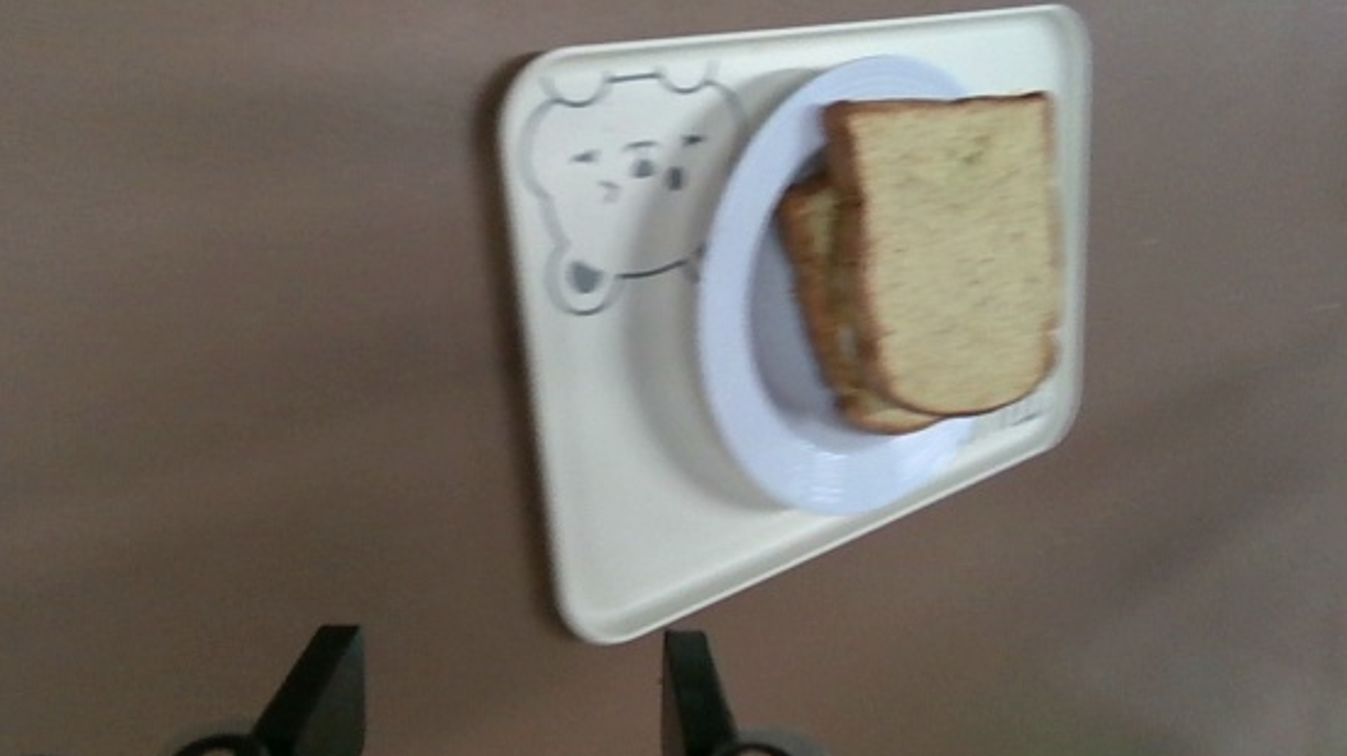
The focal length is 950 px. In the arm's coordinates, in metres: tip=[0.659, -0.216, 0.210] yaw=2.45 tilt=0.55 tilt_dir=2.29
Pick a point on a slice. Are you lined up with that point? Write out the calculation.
Slice: pixel (961, 245)
Going straight down, the gripper lands at: (237, 441)
Gap right in the picture ≈ 0.327 m
Gap up in the picture ≈ 0.059 m
Picture right, in the arm's axes = (cos(yaw), sin(yaw)) = (cos(2.45), sin(2.45)) = (-0.770, 0.638)
Picture up, in the arm's axes = (-sin(yaw), cos(yaw)) = (-0.638, -0.770)
Move = gap right × picture right + gap up × picture up = 0.327 × (-0.770, 0.638) + 0.059 × (-0.638, -0.770) = (-0.289, 0.163) m
Target = tip + move = (0.659, -0.216) + (-0.289, 0.163) = (0.370, -0.053) m
Length of the move = √((-0.289)² + 0.163²) = 0.332 m
Lined up (within 0.02 m)? 0.332 ≥ 0.02, so no
